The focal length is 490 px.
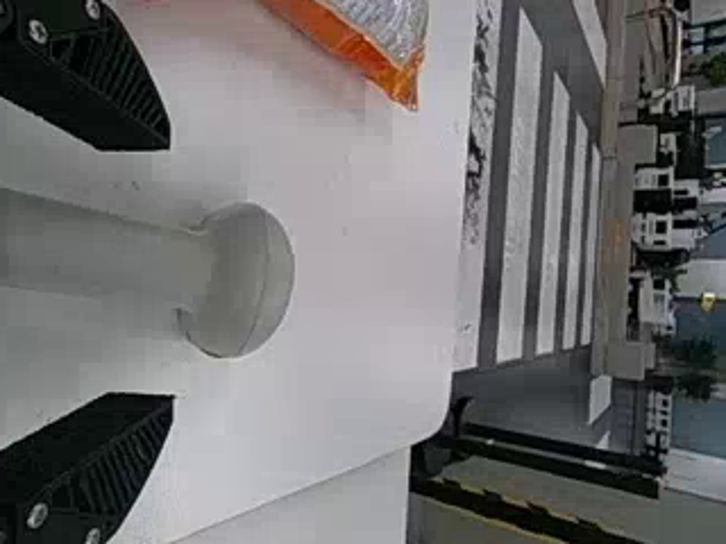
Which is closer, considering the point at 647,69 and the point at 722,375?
the point at 647,69

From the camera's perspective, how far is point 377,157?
39.8cm

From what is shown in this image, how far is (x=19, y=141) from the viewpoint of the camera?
190 mm

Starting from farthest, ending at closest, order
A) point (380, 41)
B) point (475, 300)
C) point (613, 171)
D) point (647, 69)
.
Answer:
point (647, 69), point (613, 171), point (475, 300), point (380, 41)

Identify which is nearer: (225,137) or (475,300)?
(225,137)

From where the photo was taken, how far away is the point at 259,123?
0.954ft

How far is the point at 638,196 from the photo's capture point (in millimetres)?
8228

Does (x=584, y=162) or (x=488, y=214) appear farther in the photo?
(x=584, y=162)

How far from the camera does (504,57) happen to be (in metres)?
2.90

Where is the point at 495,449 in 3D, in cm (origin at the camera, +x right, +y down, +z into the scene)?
(56.2, 75.7, 210.3)

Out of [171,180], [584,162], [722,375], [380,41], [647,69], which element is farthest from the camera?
[722,375]

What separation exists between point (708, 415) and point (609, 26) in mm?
10502

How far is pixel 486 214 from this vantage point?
9.041 ft

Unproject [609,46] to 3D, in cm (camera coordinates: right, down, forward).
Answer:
(295.4, -271.6, 594.2)

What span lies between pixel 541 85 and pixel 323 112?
3.72m

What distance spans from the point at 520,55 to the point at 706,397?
12.53m

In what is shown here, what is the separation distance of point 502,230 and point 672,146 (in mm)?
6534

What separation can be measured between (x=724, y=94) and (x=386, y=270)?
587.52 inches

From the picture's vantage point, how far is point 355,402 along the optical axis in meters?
0.39

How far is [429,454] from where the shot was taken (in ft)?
7.19

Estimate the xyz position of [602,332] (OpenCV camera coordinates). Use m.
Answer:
(2.907, 0.733, 6.050)

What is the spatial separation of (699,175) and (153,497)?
10550mm

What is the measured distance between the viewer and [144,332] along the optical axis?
238mm
